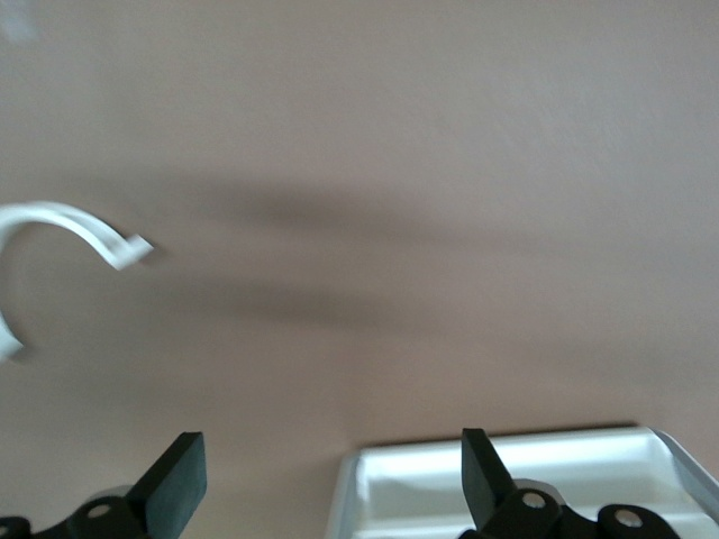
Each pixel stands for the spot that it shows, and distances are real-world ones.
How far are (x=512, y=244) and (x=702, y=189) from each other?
0.142m

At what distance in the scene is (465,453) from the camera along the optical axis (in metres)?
0.142

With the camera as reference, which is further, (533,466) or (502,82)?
(533,466)

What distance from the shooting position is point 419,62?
315 mm

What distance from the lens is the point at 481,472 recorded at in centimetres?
12.1

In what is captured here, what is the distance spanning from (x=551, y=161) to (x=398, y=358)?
201 mm

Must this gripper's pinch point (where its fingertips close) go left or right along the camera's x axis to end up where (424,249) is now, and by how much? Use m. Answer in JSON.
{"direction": "right", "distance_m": 0.060}

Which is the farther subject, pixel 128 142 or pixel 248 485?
pixel 248 485

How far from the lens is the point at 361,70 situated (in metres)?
0.320

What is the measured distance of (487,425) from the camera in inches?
15.29

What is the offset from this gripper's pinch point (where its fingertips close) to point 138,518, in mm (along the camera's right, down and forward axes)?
(-46, -1, -56)

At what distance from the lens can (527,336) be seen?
1.193 feet

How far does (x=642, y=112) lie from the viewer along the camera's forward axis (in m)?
0.312

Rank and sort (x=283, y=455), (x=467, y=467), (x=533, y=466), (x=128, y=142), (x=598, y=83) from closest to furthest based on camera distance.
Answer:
1. (x=467, y=467)
2. (x=598, y=83)
3. (x=128, y=142)
4. (x=533, y=466)
5. (x=283, y=455)

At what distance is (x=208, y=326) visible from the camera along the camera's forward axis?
386mm

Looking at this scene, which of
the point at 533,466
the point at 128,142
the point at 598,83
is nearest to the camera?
the point at 598,83

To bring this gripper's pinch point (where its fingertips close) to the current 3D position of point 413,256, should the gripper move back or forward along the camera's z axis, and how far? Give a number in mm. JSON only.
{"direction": "forward", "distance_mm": 190}

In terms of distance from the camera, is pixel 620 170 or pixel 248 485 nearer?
pixel 620 170

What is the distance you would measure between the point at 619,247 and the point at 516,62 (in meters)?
0.162

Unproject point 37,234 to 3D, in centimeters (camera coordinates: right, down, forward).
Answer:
(-28.4, -3.5, 37.7)

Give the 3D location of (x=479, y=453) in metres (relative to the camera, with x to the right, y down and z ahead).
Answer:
(0.035, 0.053, 0.129)

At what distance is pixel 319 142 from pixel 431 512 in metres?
0.320

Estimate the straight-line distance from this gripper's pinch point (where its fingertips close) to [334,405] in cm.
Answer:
24.0

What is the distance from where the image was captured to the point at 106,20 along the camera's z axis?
0.325 metres

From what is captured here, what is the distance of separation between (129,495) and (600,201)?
345 mm

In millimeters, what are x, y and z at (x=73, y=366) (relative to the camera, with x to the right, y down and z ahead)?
(-275, 88, 410)

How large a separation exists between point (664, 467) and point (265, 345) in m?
0.341
